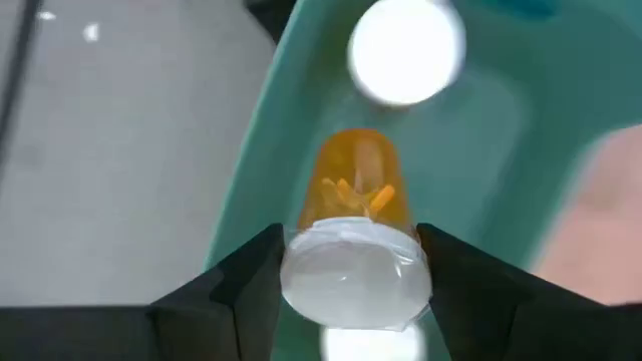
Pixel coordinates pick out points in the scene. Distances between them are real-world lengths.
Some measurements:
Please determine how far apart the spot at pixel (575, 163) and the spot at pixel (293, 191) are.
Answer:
15 cm
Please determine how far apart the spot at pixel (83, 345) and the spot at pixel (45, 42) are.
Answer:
148 cm
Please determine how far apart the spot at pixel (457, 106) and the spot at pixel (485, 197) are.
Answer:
6 cm
